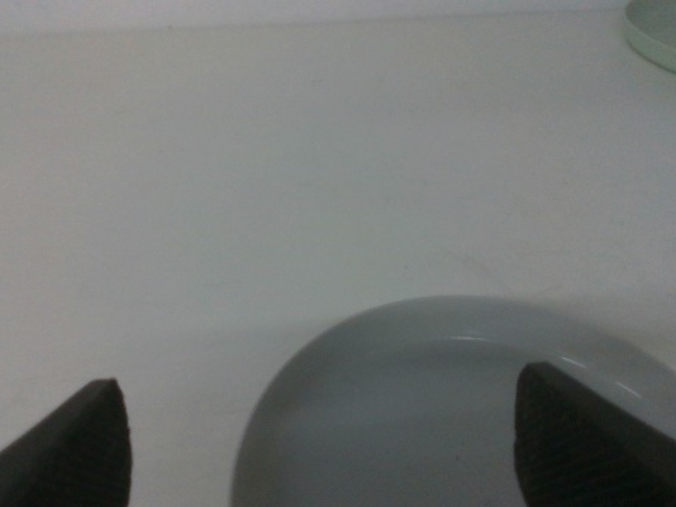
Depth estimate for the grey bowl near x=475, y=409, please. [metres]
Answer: 0.253
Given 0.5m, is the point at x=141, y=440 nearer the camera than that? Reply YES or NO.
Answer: YES
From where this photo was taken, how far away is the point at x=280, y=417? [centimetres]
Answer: 24.7
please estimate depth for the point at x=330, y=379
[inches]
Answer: 10.4
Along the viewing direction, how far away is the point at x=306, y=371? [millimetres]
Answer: 262
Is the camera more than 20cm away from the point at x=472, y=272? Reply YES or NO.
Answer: YES
